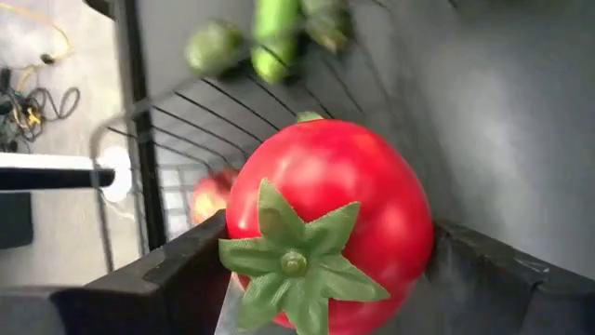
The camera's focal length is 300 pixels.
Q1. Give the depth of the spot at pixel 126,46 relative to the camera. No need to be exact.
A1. It's roughly 17 inches from the lens.

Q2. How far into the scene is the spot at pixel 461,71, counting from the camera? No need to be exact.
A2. Roughly 10 inches.

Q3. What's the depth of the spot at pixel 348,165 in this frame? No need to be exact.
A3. Its depth is about 3 inches.

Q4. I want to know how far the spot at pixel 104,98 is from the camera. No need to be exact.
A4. Its depth is about 72 inches.

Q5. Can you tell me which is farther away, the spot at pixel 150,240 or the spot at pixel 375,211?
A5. Farther: the spot at pixel 150,240

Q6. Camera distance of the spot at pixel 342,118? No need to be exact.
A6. Roughly 12 inches from the viewpoint.

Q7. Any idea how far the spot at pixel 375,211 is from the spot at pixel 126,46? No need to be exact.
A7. Just about 19 inches.

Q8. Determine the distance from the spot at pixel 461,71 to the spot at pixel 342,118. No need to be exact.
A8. 4 inches

